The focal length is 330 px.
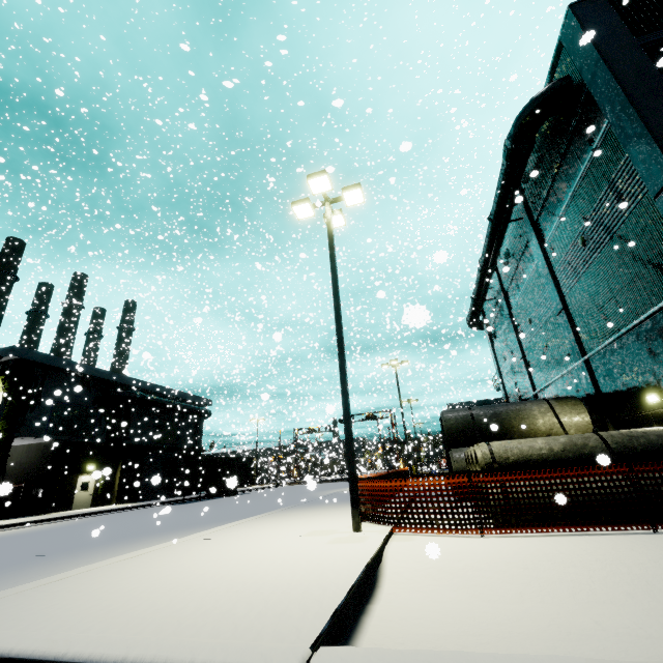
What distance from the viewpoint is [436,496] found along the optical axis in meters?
7.39

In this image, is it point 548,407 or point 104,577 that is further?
point 548,407

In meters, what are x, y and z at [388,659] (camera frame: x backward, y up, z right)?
(-2.39, -2.37, 0.41)

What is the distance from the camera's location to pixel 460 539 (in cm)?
674

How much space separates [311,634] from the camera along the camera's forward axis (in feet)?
9.60

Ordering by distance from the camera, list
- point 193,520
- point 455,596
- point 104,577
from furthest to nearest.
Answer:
point 193,520, point 104,577, point 455,596

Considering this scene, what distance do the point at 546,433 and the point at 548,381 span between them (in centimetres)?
697

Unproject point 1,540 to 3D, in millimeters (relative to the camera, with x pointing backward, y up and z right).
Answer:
(-13328, -8393, -13266)

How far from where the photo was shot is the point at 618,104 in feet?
31.4

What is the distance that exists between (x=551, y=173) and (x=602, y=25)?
16.8 feet

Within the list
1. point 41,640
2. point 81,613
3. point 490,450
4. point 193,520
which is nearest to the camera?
point 41,640

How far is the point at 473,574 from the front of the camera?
198 inches

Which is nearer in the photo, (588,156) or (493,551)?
(493,551)

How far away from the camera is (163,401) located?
109ft

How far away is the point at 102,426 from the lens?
2836 cm

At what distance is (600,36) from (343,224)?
9.55 m

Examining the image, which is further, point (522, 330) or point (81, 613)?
point (522, 330)

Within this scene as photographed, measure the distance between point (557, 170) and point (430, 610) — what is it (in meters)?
16.6

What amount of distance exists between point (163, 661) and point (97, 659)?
0.64 meters

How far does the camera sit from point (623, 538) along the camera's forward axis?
5.86 metres

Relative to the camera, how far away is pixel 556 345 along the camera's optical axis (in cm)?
1720

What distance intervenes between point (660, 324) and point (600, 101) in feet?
23.4

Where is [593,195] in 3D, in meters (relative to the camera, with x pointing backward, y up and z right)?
(-11.90, 4.89, 9.39)
